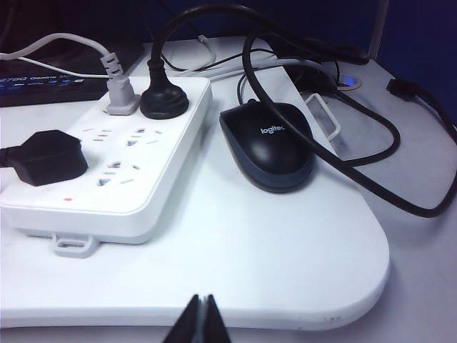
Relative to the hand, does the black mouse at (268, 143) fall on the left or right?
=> right
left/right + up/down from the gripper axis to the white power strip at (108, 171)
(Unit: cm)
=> left by 6.8 centimeters / down by 2.1 centimeters
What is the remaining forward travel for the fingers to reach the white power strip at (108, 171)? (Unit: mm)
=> 102 millimeters
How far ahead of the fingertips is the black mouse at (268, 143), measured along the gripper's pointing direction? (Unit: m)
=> 0.130 meters
